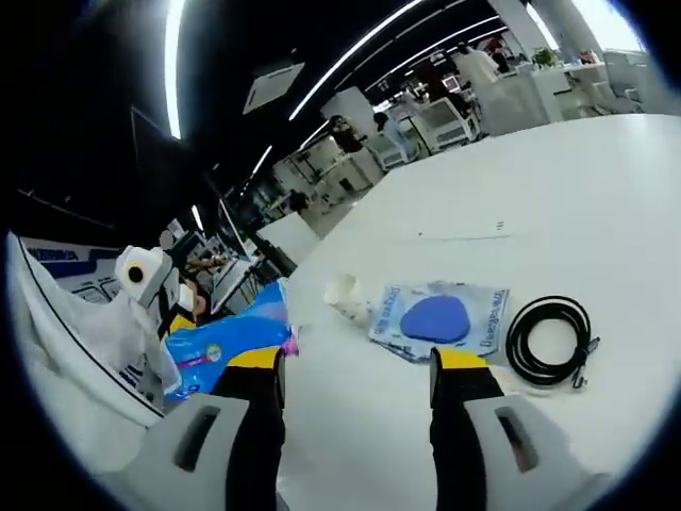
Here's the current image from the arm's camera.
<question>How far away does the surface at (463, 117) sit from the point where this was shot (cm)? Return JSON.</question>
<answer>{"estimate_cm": 191.0}</answer>
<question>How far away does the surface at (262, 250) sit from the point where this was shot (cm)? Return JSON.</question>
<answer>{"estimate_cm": 87.3}</answer>
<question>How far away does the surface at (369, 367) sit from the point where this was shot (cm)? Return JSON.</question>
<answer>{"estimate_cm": 31.1}</answer>
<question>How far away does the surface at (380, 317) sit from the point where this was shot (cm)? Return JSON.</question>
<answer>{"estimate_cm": 35.8}</answer>
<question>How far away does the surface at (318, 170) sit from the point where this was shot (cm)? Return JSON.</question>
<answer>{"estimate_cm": 512.3}</answer>
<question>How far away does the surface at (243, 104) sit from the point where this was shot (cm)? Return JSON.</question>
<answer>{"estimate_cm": 279.7}</answer>
